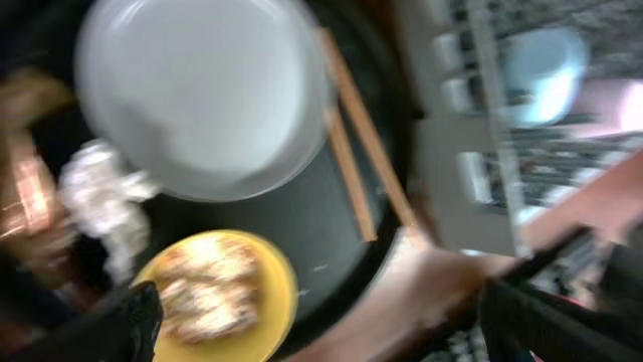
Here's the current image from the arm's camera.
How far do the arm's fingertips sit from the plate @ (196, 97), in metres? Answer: 0.228
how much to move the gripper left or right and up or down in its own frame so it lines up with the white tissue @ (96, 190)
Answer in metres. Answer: 0.150 to the left, then 0.028 down
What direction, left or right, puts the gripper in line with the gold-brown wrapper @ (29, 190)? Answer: left
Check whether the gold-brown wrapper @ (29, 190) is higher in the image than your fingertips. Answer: yes
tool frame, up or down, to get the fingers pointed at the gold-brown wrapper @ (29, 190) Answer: down
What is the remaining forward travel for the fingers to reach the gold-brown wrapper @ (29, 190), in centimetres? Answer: 11.1
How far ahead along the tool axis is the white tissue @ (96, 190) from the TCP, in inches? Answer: 4.8
